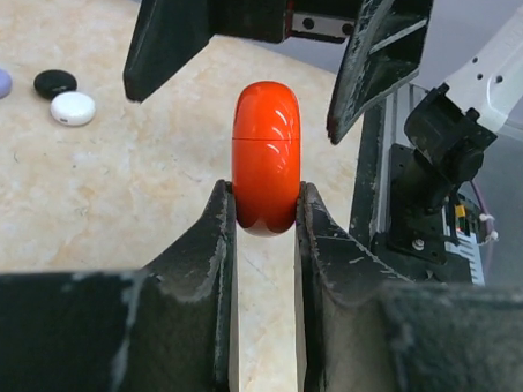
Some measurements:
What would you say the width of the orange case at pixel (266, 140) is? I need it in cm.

1.9 centimetres

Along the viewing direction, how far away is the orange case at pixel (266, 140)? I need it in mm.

122 millimetres

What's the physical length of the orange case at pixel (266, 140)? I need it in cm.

4.5 centimetres

